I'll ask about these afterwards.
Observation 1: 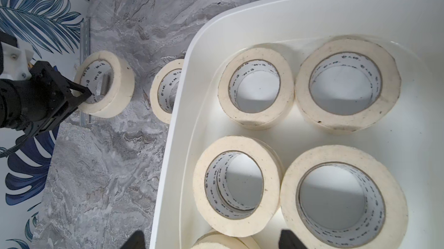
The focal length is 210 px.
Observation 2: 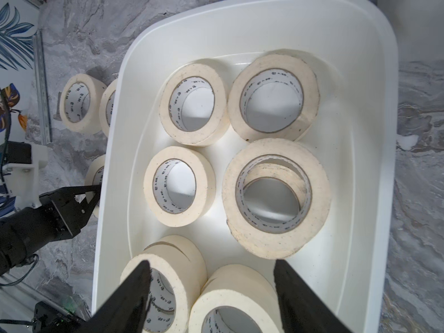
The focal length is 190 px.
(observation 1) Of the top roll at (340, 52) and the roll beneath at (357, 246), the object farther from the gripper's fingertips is the top roll.
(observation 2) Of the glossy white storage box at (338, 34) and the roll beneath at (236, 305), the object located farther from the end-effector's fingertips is the glossy white storage box.
